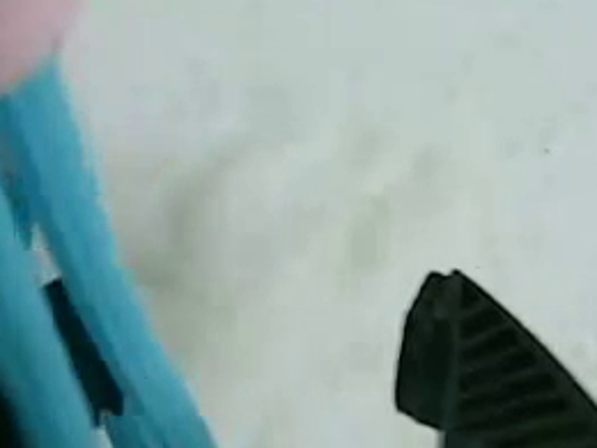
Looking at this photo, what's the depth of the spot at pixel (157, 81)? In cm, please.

roughly 21.7cm

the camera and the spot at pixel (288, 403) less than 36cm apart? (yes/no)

yes

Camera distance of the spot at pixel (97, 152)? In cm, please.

roughly 20.8cm

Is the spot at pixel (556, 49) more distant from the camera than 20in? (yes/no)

no

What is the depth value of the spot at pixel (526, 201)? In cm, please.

roughly 22.3cm

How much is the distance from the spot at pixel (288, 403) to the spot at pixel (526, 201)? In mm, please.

roughly 67mm

